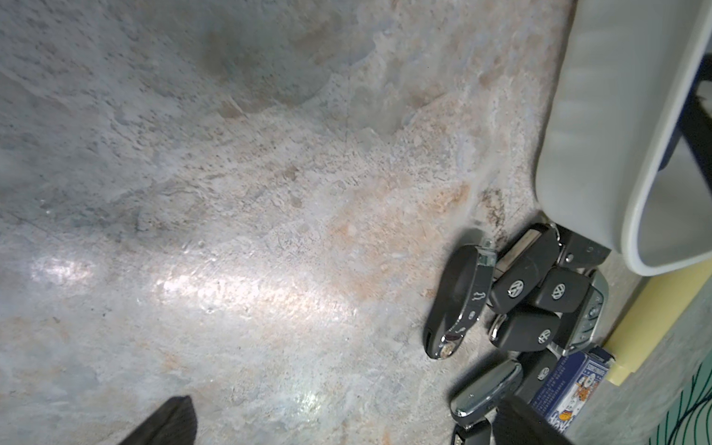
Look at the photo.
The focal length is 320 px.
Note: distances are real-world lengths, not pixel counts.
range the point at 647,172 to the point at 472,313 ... 11 centimeters
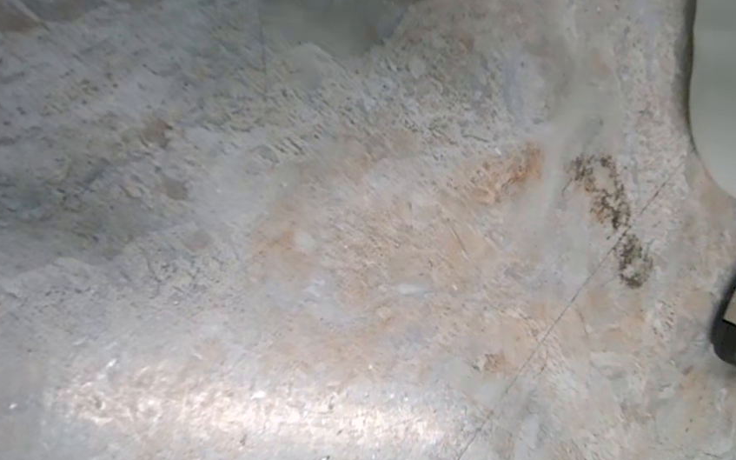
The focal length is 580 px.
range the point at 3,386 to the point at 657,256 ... 20 centimeters
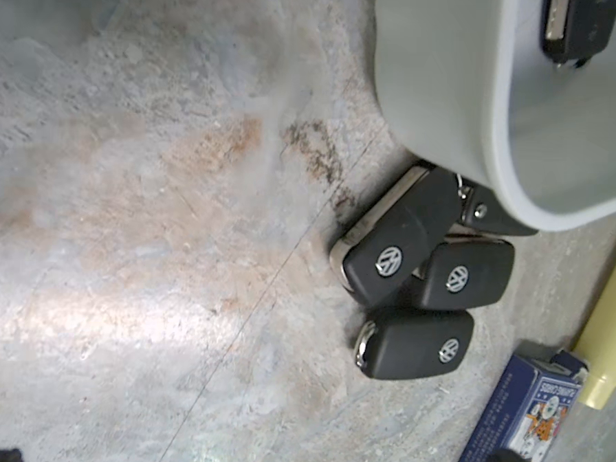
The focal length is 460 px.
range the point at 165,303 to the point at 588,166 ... 17 centimeters
